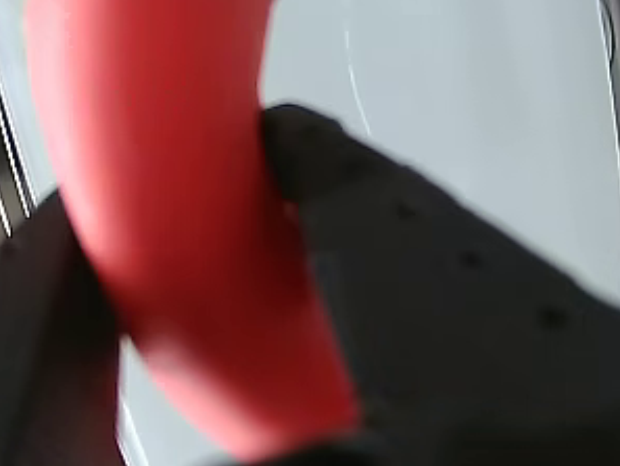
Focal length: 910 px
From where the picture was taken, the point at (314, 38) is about 50.4 cm away.
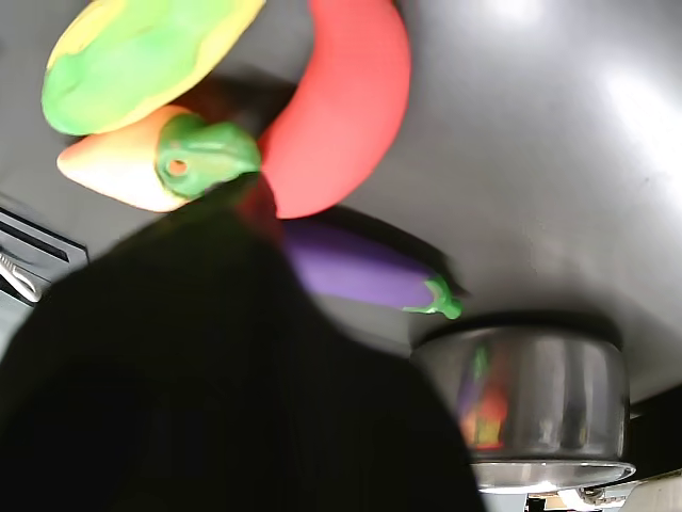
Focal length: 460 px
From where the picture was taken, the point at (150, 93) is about 13.3 cm away.
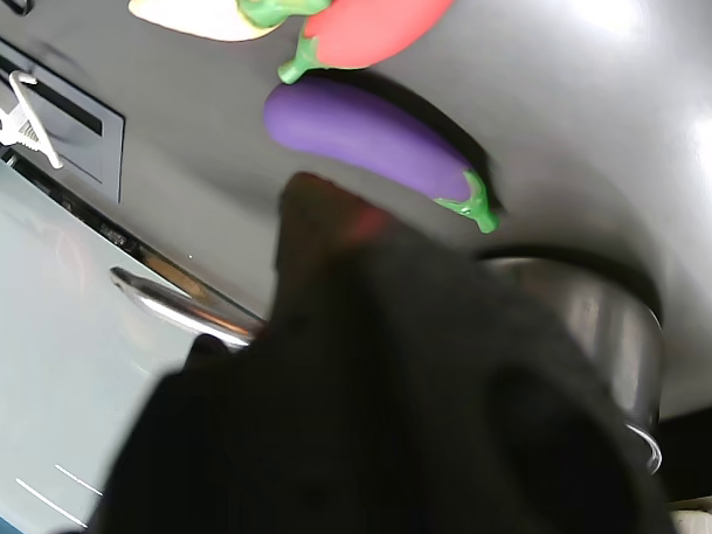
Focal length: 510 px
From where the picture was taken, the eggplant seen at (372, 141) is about 23.9 cm away.
